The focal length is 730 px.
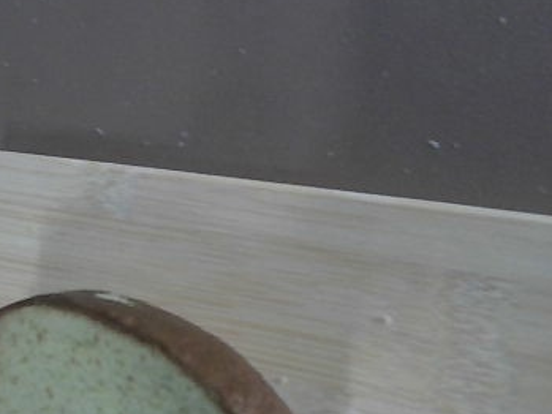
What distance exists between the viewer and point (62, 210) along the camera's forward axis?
9.25 inches

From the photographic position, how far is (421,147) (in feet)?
0.725

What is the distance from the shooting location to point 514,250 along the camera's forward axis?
20.1cm

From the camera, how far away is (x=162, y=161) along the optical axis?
0.794 ft

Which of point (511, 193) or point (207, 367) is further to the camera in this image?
point (511, 193)

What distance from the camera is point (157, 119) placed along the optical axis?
0.242 m

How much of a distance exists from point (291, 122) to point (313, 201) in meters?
0.030

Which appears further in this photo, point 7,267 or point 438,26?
point 7,267

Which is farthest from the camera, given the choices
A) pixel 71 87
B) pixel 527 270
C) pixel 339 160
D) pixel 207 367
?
pixel 71 87

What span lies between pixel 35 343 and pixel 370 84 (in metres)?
0.123

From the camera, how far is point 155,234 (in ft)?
0.742

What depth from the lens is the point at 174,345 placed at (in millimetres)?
162

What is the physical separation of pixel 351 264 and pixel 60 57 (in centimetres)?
12.5

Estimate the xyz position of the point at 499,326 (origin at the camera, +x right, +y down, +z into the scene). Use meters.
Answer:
(0.059, 0.032, 0.202)

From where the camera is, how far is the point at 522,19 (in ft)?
0.702

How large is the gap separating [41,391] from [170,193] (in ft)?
0.246

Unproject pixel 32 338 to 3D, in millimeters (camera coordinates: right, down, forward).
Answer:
(-60, 33, 175)

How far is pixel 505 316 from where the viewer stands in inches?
7.94

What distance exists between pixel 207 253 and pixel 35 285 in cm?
6.2

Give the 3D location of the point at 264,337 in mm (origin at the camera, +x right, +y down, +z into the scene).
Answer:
(-3, 38, 217)

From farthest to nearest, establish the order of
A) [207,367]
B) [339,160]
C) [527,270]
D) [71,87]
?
[71,87] → [339,160] → [527,270] → [207,367]

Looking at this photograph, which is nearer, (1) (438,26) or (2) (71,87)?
(1) (438,26)

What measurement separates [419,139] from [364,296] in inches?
1.94
